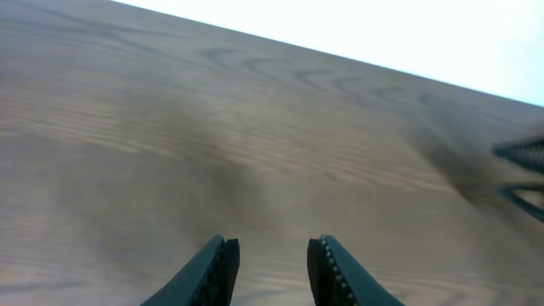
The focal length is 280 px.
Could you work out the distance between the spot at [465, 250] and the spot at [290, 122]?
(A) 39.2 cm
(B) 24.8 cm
A

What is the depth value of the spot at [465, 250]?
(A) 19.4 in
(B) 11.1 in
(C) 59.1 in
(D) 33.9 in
A

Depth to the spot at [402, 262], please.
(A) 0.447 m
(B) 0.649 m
A

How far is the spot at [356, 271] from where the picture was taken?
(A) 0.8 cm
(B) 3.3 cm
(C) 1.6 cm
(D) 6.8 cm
D

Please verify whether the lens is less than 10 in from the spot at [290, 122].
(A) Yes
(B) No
B

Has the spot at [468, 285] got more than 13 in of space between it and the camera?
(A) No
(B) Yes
B

